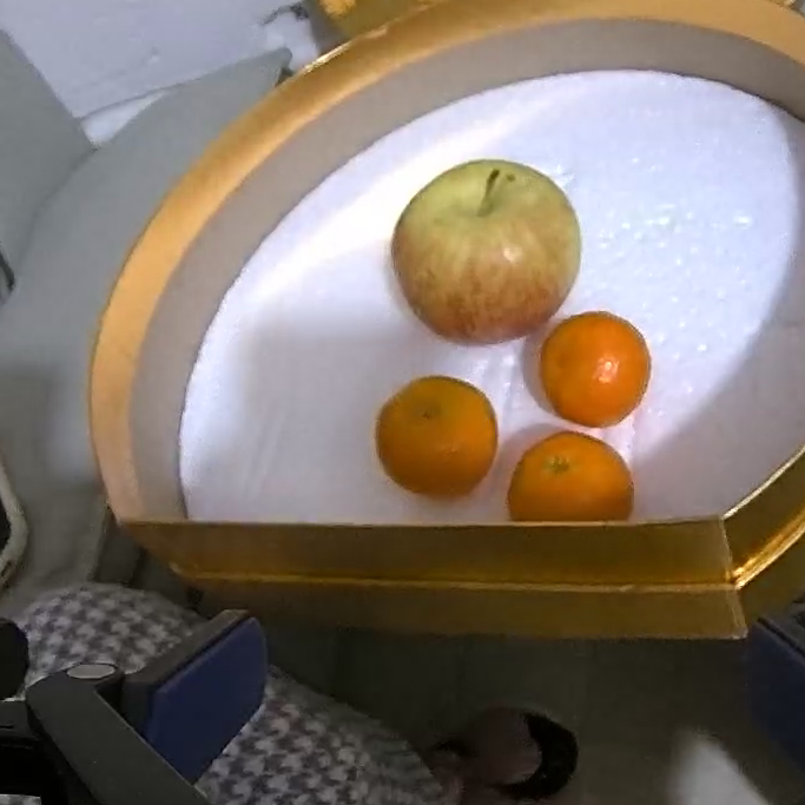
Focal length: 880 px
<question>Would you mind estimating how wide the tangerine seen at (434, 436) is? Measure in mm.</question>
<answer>Maybe 47mm.</answer>
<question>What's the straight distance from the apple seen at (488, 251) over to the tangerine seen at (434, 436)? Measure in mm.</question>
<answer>It comes to 72mm.</answer>
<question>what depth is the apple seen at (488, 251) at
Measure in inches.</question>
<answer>12.7in from the camera.</answer>
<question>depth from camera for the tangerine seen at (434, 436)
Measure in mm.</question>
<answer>Roughly 326mm from the viewpoint.</answer>
